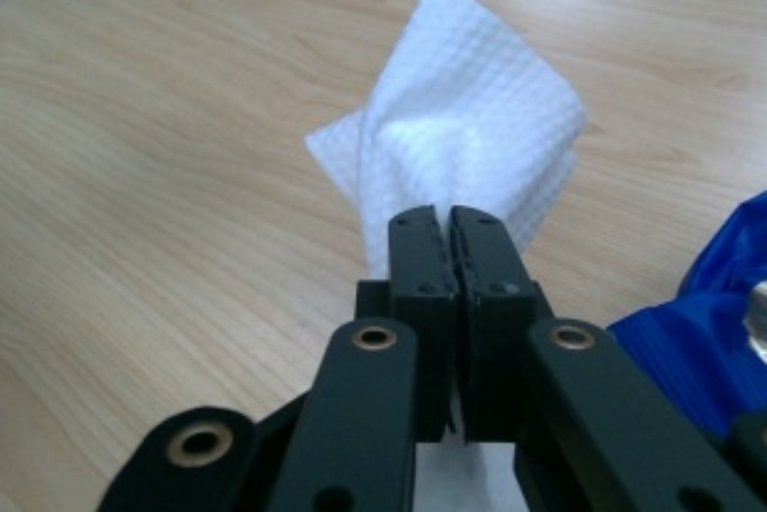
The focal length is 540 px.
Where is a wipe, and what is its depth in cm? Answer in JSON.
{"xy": [458, 137], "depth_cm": 13.5}
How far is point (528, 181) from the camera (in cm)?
12.7
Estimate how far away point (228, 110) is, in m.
0.281
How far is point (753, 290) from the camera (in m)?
0.145
